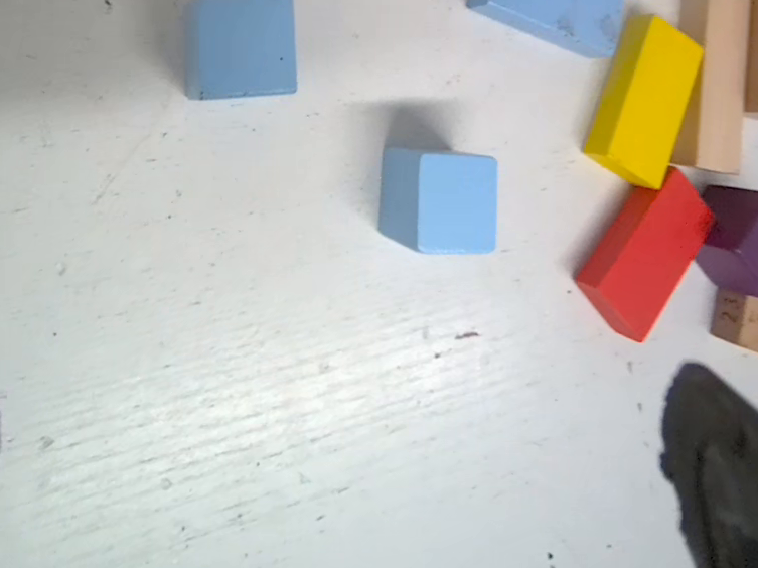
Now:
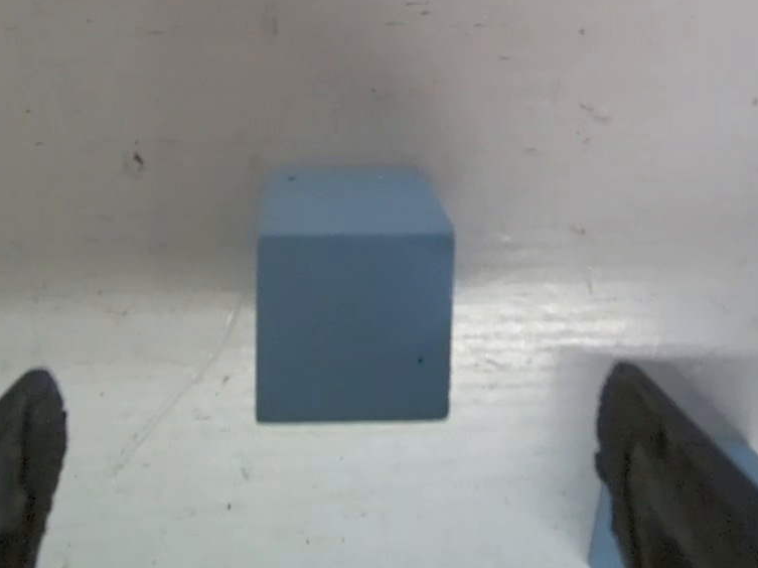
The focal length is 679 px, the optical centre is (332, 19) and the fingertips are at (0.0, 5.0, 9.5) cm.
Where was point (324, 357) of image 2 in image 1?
[233, 59]
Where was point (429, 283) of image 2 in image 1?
[284, 22]
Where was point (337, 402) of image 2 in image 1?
[241, 84]
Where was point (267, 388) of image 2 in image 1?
[205, 80]
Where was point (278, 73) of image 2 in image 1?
out of view
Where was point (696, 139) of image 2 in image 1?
out of view
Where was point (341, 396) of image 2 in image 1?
[242, 80]
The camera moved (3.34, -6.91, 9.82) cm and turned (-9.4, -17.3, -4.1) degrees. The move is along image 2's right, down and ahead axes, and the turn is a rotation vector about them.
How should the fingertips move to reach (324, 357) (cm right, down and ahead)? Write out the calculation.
Same point in image 1: (233, 59)
Lens distortion: small
With the camera's turn undone = (233, 59) rotated by (9.4, 17.3, 4.1) degrees = (441, -53)
Parallax in y = -53 - 357 = -410 px
Pixels from centre = -53 - 19 = -72 px
Depth = (focal length * move down - pixels from centre * move ahead) / parallax = (679 * (-6.91) - (-72) * 9.82) / (-410) = (-4691.89 - (-707.04)) / (-410) = -3984.85 / (-410) = 9.7 cm
Right of the camera ~ -0.1 cm
Down from the camera ~ 4.5 cm
Offset = (right, down, depth) - fingertips = (-0.1, 4.5, 9.7) - (0.0, 5.0, 9.5) = (-0.1, -0.5, 0.2) cm
Between the fingers? yes
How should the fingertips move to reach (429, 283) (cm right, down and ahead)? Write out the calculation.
Same point in image 1: (284, 22)
Lens distortion: small
With the camera's turn undone = (284, 22) rotated by (9.4, 17.3, 4.1) degrees = (497, -88)
Parallax in y = -88 - 283 = -371 px
Pixels from centre = -88 - 19 = -107 px
Depth = (focal length * move down - pixels from centre * move ahead) / parallax = (679 * (-6.91) - (-107) * 9.82) / (-371) = (-4691.89 - (-1050.74)) / (-371) = -3641.15 / (-371) = 9.8 cm
Right of the camera ~ 1.4 cm
Down from the camera ~ 3.6 cm
Offset = (right, down, depth) - fingertips = (1.4, 3.6, 9.8) - (0.0, 5.0, 9.5) = (1.4, -1.4, 0.3) cm
Between the fingers? maybe
